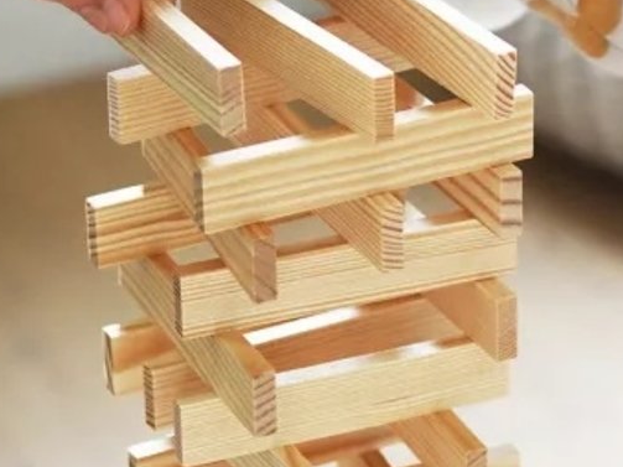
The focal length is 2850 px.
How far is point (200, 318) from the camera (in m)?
0.91
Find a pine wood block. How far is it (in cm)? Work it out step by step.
Position in the image: (338, 275)
Edges: (175, 307), (517, 243)
Size in pixels = √((517 − 175)² + (307 − 243)²) = 348 px
Real size ≈ 11.2 cm
Distance = focal length × real size ÷ size in pixels = 2850 × 11.2 ÷ 348 = 91.7 cm
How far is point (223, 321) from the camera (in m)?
0.91
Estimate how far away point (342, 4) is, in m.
0.98
